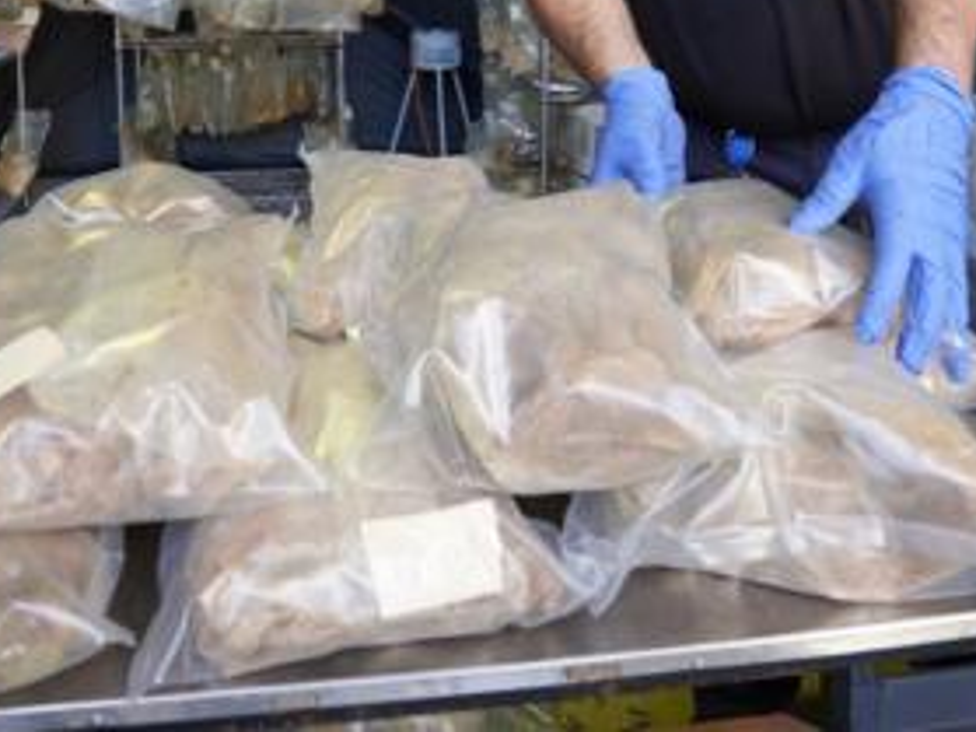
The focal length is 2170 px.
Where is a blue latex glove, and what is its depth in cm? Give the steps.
Position in the image: (907, 211)
Endpoints: (900, 71), (918, 373)
Span in the image = √((918 - 900)² + (373 - 71)²) = 303 px
Real span ≈ 20.4 cm
Distance from the camera = focal length · real span / span in the image = 2170 · 20.4 / 303 = 146.1 cm
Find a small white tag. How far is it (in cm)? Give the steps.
Position in the image: (435, 558)
Endpoints: (372, 576), (498, 541)
Span in the image = √((498 - 372)² + (576 - 541)²) = 131 px
Real span ≈ 7.5 cm
Distance from the camera = focal length · real span / span in the image = 2170 · 7.5 / 131 = 124.2 cm
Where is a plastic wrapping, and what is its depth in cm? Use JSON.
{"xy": [837, 495], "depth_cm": 128.7}
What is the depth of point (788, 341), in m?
1.40
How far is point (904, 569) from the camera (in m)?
1.27
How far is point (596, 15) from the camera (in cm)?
194.2
